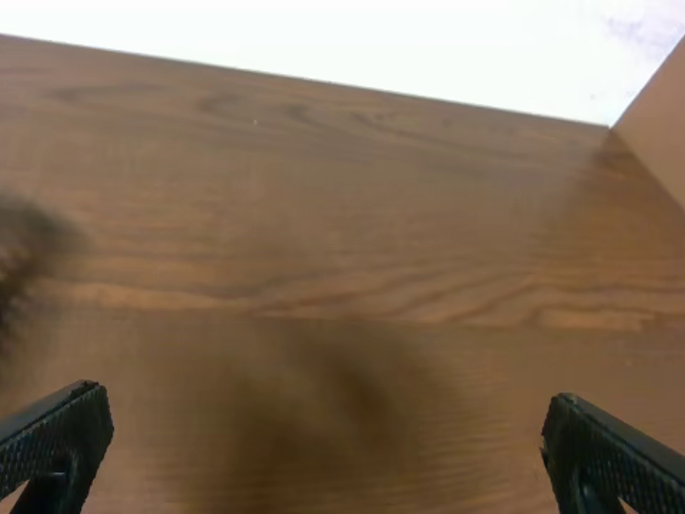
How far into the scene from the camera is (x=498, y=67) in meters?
0.588

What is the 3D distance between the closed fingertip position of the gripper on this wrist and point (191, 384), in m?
0.201

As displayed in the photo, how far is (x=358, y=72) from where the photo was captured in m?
0.567

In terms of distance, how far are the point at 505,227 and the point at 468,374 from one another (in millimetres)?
181

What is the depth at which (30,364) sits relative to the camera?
25.6cm

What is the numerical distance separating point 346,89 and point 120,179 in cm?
30.6

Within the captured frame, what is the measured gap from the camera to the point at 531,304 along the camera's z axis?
387mm

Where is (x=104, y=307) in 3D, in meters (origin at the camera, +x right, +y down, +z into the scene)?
(-0.154, 0.033, 0.292)

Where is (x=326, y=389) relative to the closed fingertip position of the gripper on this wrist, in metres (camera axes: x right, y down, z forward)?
(-0.006, 0.049, 0.197)

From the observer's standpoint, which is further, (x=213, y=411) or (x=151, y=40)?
(x=151, y=40)

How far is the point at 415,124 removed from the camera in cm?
54.7

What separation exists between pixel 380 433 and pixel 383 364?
4.7cm

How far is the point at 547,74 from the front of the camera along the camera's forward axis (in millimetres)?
604

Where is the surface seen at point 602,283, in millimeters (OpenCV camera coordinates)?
(235, 24, 428)

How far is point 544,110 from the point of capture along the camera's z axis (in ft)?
2.114

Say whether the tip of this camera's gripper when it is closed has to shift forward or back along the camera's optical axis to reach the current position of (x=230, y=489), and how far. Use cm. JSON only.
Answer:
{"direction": "forward", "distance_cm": 14.5}

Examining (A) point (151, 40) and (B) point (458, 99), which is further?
(B) point (458, 99)

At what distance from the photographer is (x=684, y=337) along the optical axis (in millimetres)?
404

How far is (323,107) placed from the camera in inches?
20.65

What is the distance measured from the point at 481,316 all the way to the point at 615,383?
107 mm

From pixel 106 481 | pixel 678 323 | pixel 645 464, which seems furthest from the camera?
pixel 678 323

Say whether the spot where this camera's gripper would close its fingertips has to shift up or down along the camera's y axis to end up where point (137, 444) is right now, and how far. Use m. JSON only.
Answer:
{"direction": "down", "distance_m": 0.066}

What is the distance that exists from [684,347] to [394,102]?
39.0 centimetres

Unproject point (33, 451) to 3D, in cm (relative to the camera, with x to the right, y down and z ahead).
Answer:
(-4.9, 3.1, 7.0)

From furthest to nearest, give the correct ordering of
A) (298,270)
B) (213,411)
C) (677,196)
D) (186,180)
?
(677,196) → (186,180) → (298,270) → (213,411)

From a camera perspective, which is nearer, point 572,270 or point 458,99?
point 572,270

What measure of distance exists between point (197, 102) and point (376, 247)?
0.251m
